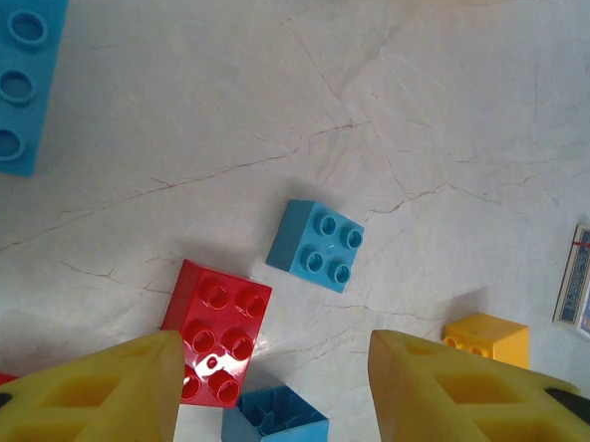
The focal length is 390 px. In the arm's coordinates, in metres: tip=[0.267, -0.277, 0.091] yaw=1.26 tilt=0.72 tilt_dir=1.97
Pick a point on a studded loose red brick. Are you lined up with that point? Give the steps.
Studded loose red brick: pixel (216, 328)
Going straight down, the gripper lands at: (191, 304)
Gap right in the image ≈ 0.010 m
Gap up in the image ≈ -0.011 m
Image right, in the arm's axes = (cos(yaw), sin(yaw)) = (cos(1.26), sin(1.26)) = (0.306, 0.952)
Image up, in the arm's axes = (-sin(yaw), cos(yaw)) = (-0.952, 0.306)
Move = gap right × image right + gap up × image up = 0.010 × (0.306, 0.952) + (-0.011) × (-0.952, 0.306) = (0.014, 0.006) m
Target = tip + move = (0.267, -0.277) + (0.014, 0.006) = (0.281, -0.271) m
Length of the move = √(0.014² + 0.006²) = 0.015 m
Lined up (within 0.02 m)? 0.015 < 0.02, so yes
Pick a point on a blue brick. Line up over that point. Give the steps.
Blue brick: pixel (315, 245)
Going straight down, the gripper lands at: (191, 304)
Gap right in the image ≈ 0.054 m
Gap up in the image ≈ 0.017 m
Image right, in the arm's axes = (cos(yaw), sin(yaw)) = (cos(1.26), sin(1.26)) = (0.306, 0.952)
Image up, in the arm's axes = (-sin(yaw), cos(yaw)) = (-0.952, 0.306)
Move = gap right × image right + gap up × image up = 0.054 × (0.306, 0.952) + 0.017 × (-0.952, 0.306) = (0.000, 0.057) m
Target = tip + move = (0.267, -0.277) + (0.000, 0.057) = (0.267, -0.220) m
Length of the move = √(0.000² + 0.057²) = 0.057 m
Lined up to begin with (within 0.02 m)? 0.057 ≥ 0.02, so no
